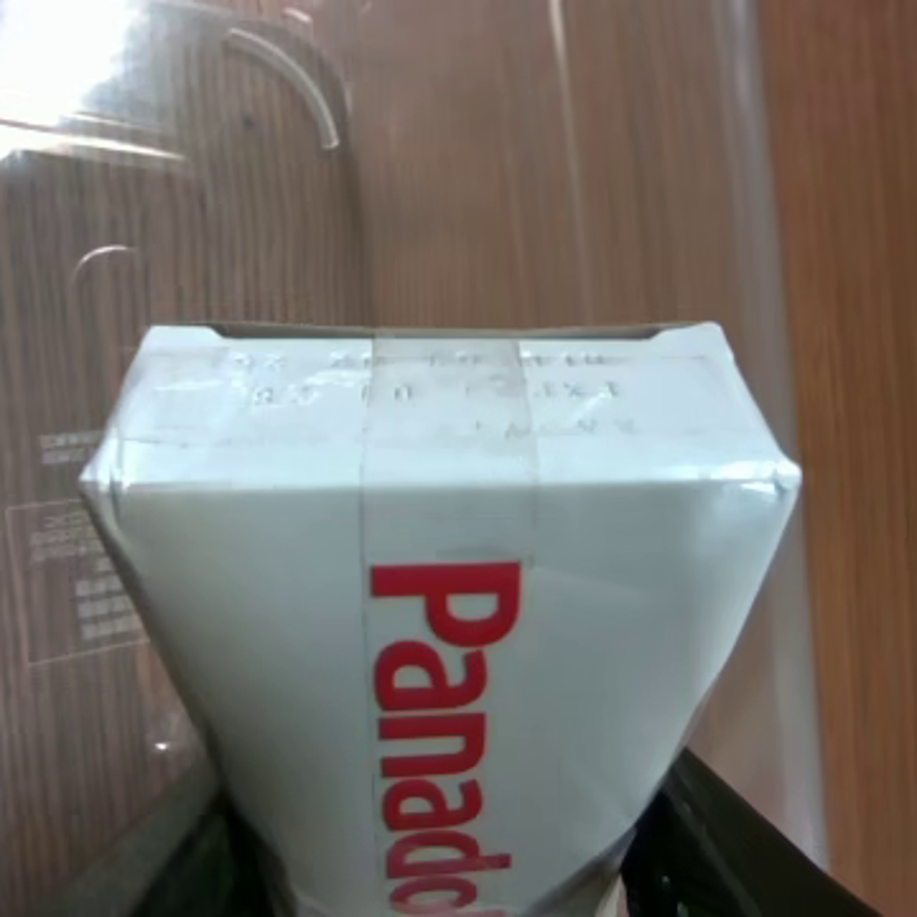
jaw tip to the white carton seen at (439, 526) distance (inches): 1.8
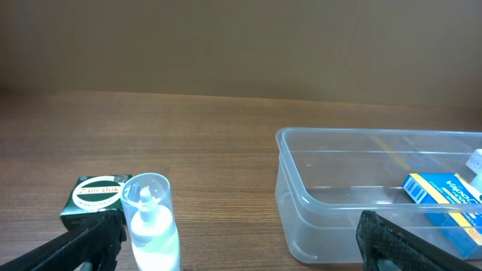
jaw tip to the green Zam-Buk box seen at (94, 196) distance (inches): 10.0
